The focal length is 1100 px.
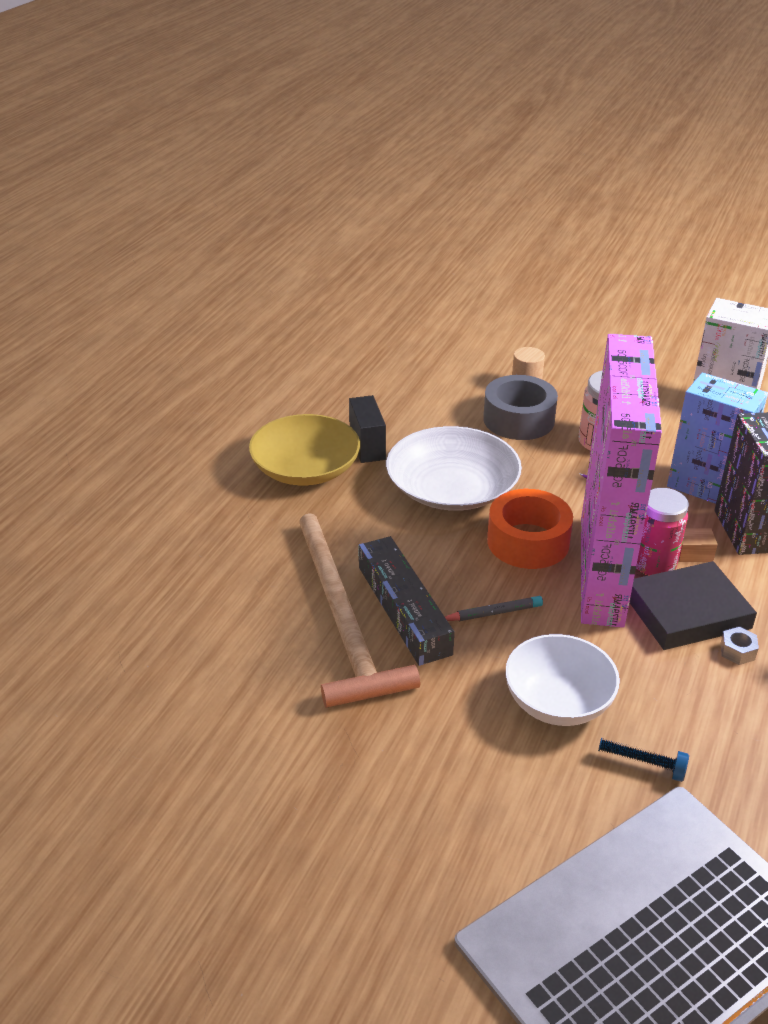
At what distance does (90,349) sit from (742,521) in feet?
3.60

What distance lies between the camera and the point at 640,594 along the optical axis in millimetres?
1354

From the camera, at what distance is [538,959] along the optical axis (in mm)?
996

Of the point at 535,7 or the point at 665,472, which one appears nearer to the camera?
the point at 665,472

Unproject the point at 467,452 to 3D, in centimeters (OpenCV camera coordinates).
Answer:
(12.2, -8.7, 161.3)

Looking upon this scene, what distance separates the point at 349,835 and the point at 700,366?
93.3 centimetres

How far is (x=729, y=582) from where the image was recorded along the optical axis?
137.1cm

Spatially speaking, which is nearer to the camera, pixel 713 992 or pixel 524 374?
pixel 713 992

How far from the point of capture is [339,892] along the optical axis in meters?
1.06

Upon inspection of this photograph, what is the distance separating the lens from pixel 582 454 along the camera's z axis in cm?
163.6

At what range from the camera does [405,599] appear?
1327mm

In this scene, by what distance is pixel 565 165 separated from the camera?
2538 mm

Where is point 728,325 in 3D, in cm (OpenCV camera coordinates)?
(50.3, -27.2, 161.4)

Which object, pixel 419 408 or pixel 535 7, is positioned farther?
pixel 535 7

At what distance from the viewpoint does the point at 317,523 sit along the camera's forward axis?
4.825 feet

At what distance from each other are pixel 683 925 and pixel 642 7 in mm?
3369

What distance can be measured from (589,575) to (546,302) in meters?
0.84
